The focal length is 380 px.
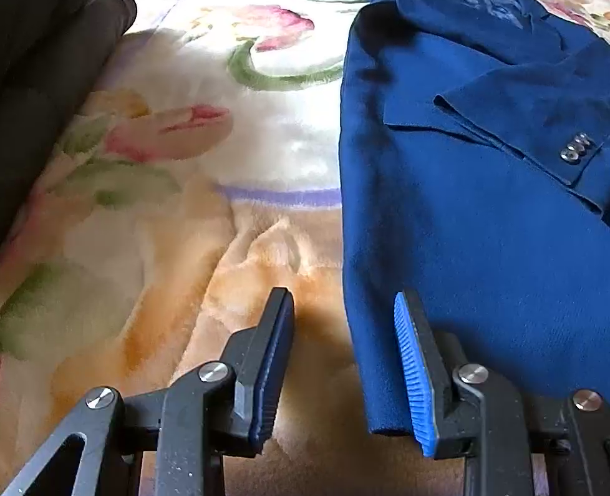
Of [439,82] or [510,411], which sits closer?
[510,411]

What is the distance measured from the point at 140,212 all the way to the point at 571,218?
0.701 ft

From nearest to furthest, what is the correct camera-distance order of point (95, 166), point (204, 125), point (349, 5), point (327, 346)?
point (327, 346) < point (95, 166) < point (204, 125) < point (349, 5)

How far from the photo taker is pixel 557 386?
115 mm

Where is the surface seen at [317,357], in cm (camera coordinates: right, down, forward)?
(0.3, 3.4, 11.7)

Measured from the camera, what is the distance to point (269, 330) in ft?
0.322

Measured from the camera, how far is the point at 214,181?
0.619 feet

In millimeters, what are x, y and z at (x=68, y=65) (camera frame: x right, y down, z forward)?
(-161, -114, 200)

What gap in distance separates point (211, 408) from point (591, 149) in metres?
0.266

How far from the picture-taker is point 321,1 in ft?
1.248

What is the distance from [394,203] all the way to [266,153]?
80 millimetres

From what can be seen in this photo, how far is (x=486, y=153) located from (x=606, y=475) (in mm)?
187

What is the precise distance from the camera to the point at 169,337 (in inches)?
4.64

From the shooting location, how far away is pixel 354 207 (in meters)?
0.163

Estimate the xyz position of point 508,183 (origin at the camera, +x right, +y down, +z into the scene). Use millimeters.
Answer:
(107, -33, 182)

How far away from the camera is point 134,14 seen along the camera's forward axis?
30.0cm

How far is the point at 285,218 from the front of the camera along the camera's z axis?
0.174m

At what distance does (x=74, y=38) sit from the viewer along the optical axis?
0.204 metres

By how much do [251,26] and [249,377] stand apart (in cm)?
34.0

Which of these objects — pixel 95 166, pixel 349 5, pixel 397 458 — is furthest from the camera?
pixel 349 5

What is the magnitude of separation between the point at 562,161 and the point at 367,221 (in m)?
0.140
